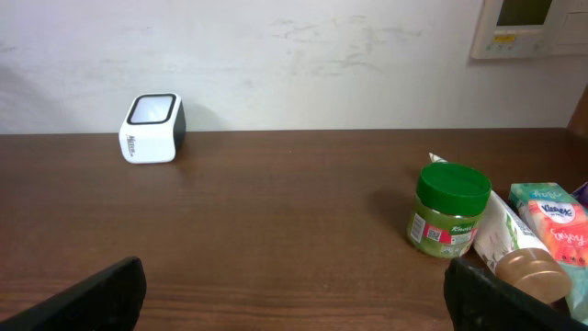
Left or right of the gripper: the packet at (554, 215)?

right

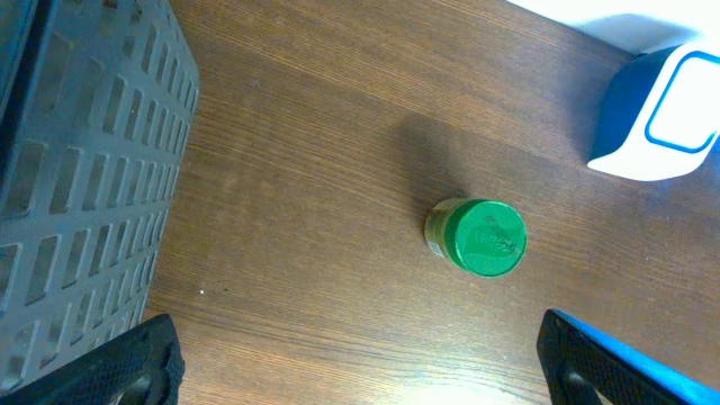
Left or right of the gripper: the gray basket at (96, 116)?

left

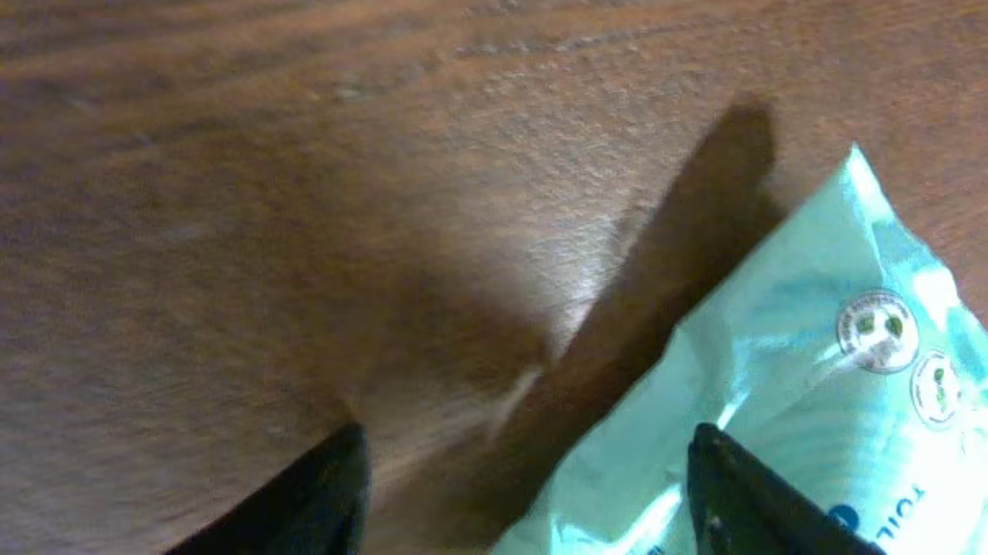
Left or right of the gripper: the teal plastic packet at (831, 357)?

right

